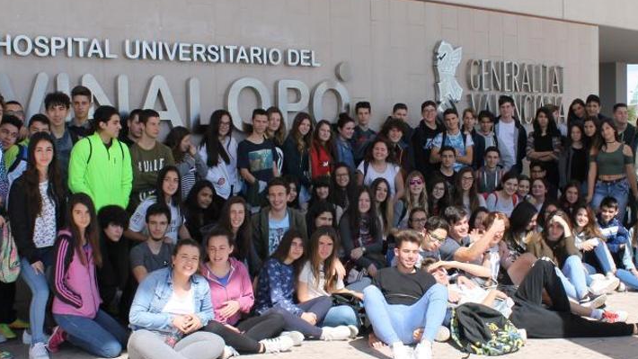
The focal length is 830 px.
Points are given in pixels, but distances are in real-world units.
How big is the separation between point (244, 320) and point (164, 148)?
2.10m

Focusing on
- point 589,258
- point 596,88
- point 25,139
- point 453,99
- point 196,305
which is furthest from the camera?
point 596,88

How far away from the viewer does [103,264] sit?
6.43 meters

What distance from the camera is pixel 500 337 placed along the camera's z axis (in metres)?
6.03

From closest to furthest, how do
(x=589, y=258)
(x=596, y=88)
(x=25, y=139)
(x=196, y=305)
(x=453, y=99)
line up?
(x=196, y=305)
(x=25, y=139)
(x=589, y=258)
(x=453, y=99)
(x=596, y=88)

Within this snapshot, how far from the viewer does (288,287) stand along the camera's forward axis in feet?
21.7

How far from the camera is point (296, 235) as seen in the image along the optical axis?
6629 millimetres

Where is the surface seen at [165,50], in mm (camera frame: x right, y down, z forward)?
(-1604, -1345, 8684)

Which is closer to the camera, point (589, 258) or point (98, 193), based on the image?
point (98, 193)

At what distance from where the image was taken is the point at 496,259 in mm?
7378

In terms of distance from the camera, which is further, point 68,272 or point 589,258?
point 589,258

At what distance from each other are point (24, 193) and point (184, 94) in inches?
117

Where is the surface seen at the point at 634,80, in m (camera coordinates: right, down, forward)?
(17.39, -5.44, 45.62)

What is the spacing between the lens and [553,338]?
6.44 meters

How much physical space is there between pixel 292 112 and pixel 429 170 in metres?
1.75

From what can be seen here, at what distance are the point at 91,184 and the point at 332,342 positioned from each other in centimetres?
230

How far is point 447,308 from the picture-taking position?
6.35 metres

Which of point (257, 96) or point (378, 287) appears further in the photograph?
point (257, 96)

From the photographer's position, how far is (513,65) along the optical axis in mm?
12356

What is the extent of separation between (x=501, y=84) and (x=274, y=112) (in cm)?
468

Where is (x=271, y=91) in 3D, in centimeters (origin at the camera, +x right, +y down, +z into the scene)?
(-54, -101, 952)

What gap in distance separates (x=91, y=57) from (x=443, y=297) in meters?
4.39

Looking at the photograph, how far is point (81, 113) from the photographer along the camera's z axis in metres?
7.39
